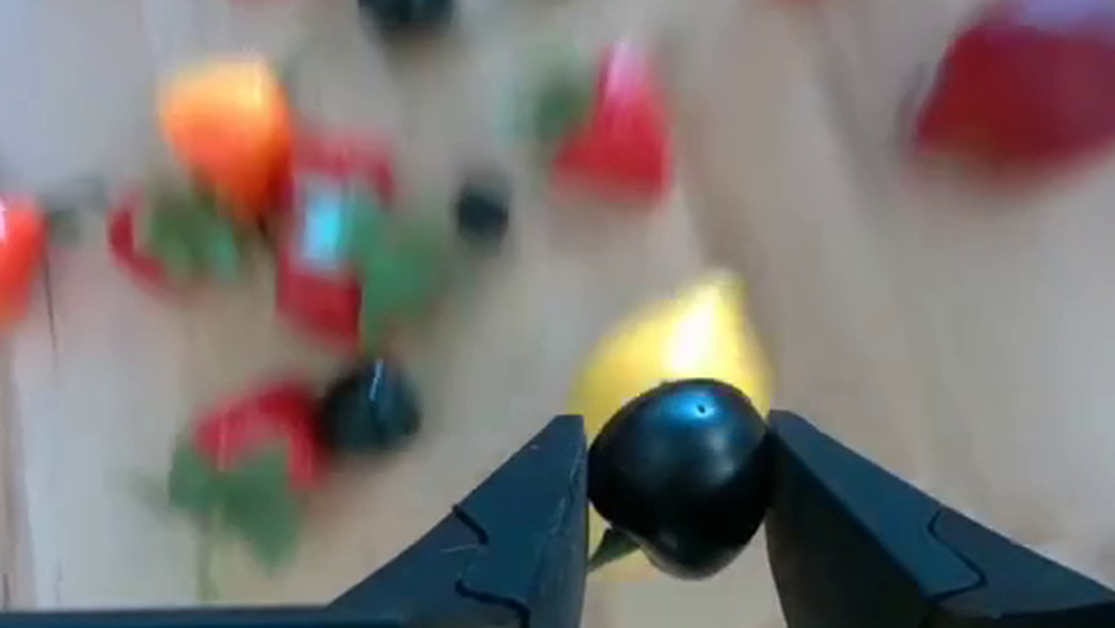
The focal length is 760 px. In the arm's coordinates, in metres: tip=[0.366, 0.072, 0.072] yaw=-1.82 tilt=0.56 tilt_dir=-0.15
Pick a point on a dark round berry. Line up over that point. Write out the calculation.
Dark round berry: at (680, 471)
Spot straight below the gripper: (690, 458)
Offset right in the image ≈ -0.001 m
Offset up in the image ≈ -0.002 m
Image right, in the arm's axes = (cos(yaw), sin(yaw)) = (cos(-1.82), sin(-1.82)) = (-0.247, -0.969)
Image up, in the arm's axes = (-sin(yaw), cos(yaw)) = (0.969, -0.247)
Move = offset right × image right + offset up × image up = -0.001 × (-0.247, -0.969) + (-0.002) × (0.969, -0.247) = (-0.002, 0.001) m
Target = tip + move = (0.366, 0.072) + (-0.002, 0.001) = (0.364, 0.073) m
Distance to move = √((-0.002)² + 0.001²) = 0.002 m
Lined up already (within 0.02 m)? 0.002 < 0.02, so yes
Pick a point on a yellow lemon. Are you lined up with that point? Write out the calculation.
Yellow lemon: at (673, 355)
Spot straight below the gripper: (690, 458)
Offset right in the image ≈ -0.002 m
Offset up in the image ≈ 0.022 m
Image right, in the arm's axes = (cos(yaw), sin(yaw)) = (cos(-1.82), sin(-1.82)) = (-0.247, -0.969)
Image up, in the arm's axes = (-sin(yaw), cos(yaw)) = (0.969, -0.247)
Move = offset right × image right + offset up × image up = -0.002 × (-0.247, -0.969) + 0.022 × (0.969, -0.247) = (0.022, -0.003) m
Target = tip + move = (0.366, 0.072) + (0.022, -0.003) = (0.388, 0.069) m
Distance to move = √(0.022² + (-0.003)²) = 0.022 m
Lined up (within 0.02 m)? 0.022 ≥ 0.02, so no
